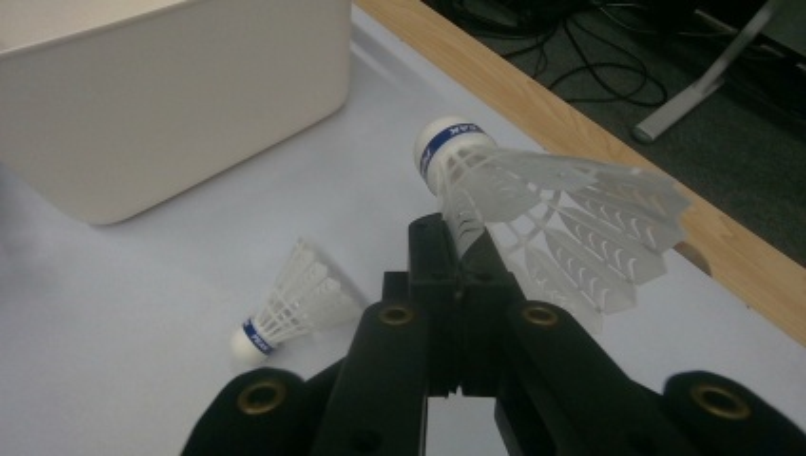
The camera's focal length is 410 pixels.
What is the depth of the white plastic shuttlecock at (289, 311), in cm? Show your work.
Real span: about 7.5 cm
Edges: (238, 358), (329, 277)
Apparent span = sqrt((329 - 238)^2 + (358 - 277)^2) = 122 px
Depth = focal length * real span / apparent span = 410 * 7.5 / 122 = 25.2 cm
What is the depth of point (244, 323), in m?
0.25
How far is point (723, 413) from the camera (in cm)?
5.4
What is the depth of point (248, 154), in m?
0.33
